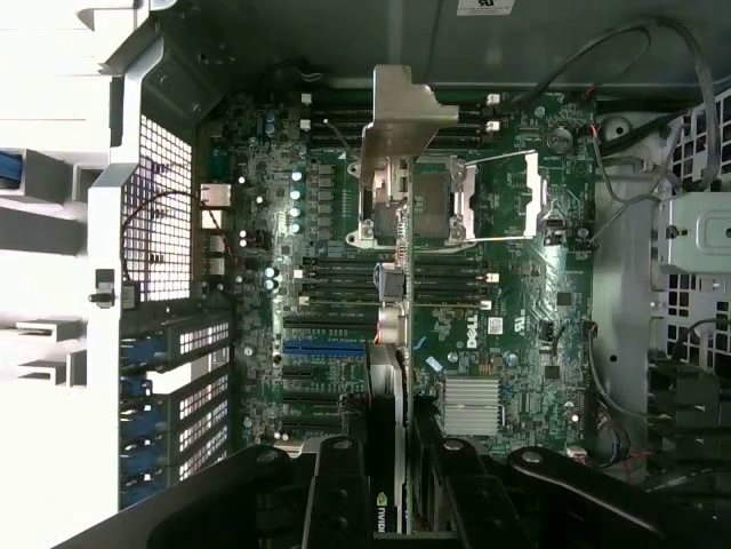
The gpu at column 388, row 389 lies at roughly 146 mm from the camera.
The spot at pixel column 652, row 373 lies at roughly 306 mm from the camera.
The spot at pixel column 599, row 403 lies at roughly 349 mm from the camera.
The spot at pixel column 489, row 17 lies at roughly 258 mm from the camera.
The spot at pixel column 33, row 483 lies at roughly 392 mm from the camera.
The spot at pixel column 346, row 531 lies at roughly 72 mm from the camera.
